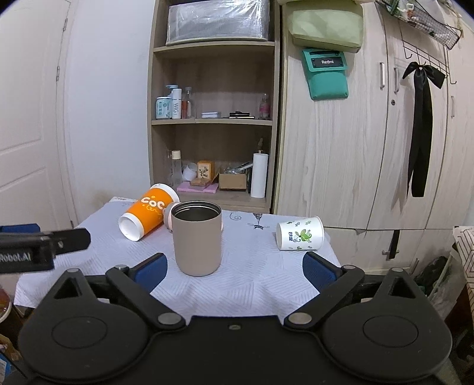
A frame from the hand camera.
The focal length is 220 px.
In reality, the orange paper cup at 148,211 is 7.5 cm wide.
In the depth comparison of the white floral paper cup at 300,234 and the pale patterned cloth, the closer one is the pale patterned cloth.
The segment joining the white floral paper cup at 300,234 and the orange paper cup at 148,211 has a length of 31.2 cm.
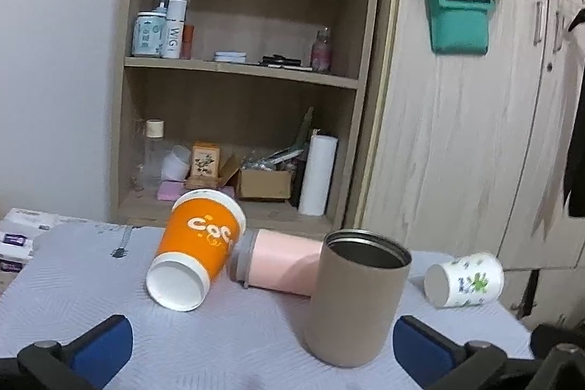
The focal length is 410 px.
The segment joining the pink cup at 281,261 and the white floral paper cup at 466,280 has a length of 22.6 cm.
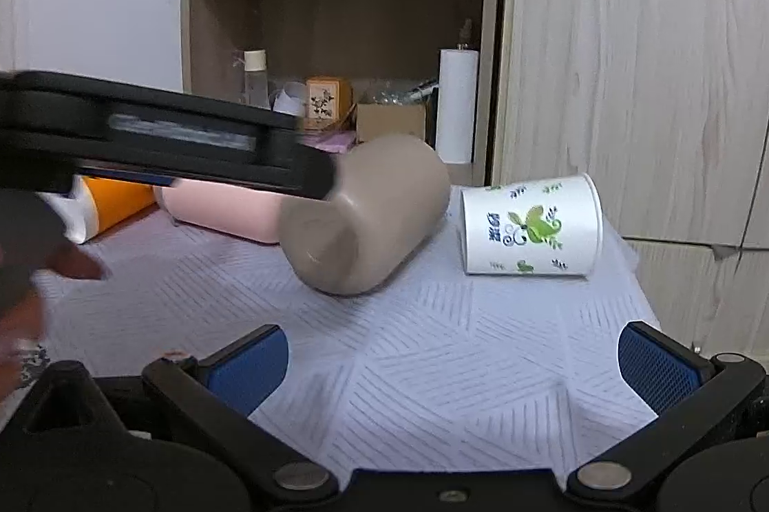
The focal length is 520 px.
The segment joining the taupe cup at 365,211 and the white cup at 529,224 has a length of 10.0 cm.
